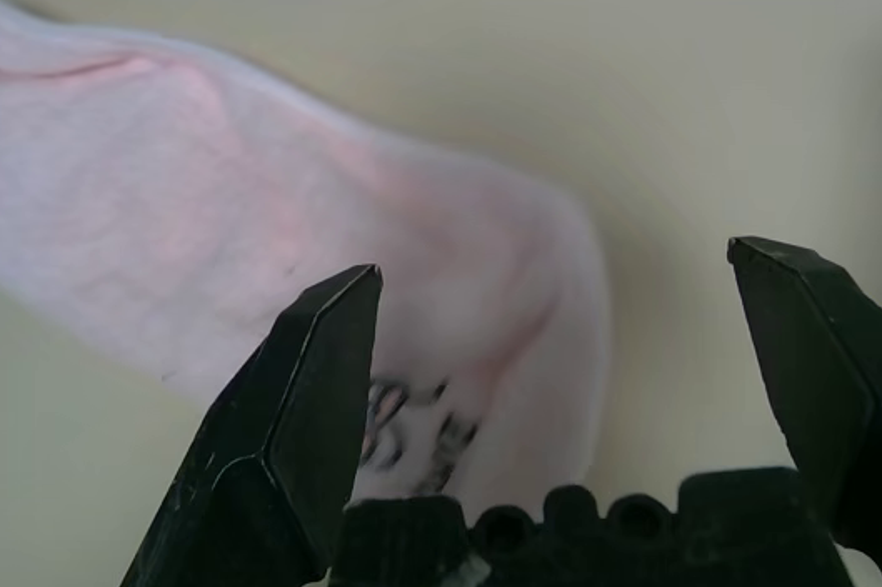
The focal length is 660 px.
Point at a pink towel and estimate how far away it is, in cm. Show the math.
Position in the image: (154, 190)
Edge pixels: (196, 401), (317, 101)
Apparent size = sqrt((317 - 196)^2 + (401 - 101)^2) = 323 px
Real size: about 12.0 cm
Distance from the camera = focal length * real size / apparent size = 660 * 12.0 / 323 = 24.5 cm
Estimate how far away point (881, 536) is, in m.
0.083
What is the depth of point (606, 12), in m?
0.256
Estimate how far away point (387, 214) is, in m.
0.240
